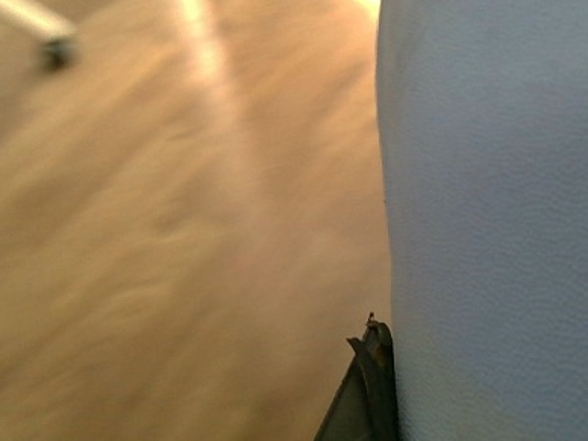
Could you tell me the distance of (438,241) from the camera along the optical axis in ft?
0.24

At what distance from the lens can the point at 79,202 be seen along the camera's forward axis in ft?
2.76

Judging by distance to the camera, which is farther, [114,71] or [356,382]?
[114,71]

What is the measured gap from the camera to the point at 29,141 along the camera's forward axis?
91.6 cm

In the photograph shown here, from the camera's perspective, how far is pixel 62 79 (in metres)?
0.98

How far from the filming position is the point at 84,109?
93.1 centimetres

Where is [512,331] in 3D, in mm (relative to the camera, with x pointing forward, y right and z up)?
(65, 24, -12)

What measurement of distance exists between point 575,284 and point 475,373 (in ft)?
0.05

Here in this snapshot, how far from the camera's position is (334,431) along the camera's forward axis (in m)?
0.07

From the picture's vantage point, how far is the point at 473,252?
6.9cm

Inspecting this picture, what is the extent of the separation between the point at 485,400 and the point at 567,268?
0.059 feet

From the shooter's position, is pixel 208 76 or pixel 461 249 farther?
pixel 208 76

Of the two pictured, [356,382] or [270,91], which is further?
[270,91]

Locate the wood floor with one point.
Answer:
(106, 268)

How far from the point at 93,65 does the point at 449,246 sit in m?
1.00

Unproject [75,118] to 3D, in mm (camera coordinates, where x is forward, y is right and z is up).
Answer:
(926, -323, 151)

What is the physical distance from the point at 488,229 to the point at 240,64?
34.51 inches

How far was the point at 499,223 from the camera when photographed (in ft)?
0.22
